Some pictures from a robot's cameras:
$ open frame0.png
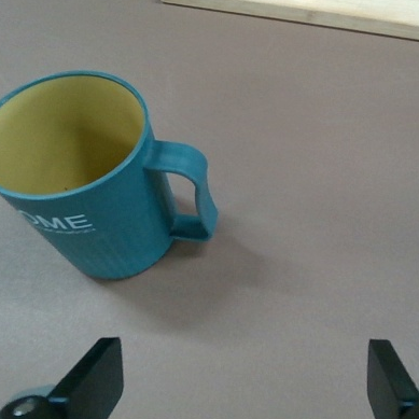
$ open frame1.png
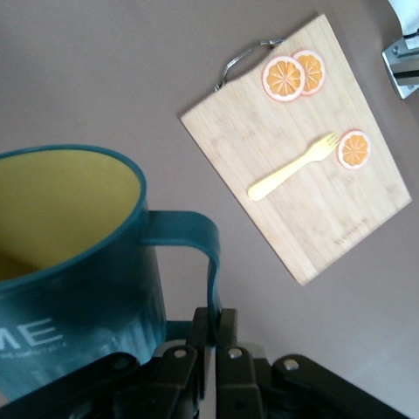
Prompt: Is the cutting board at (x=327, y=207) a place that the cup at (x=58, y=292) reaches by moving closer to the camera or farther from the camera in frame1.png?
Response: Farther

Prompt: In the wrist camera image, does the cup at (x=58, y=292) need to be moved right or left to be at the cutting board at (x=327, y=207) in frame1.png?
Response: Right

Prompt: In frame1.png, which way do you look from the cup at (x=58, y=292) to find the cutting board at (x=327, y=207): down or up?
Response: Up

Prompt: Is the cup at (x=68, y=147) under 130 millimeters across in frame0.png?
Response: Yes

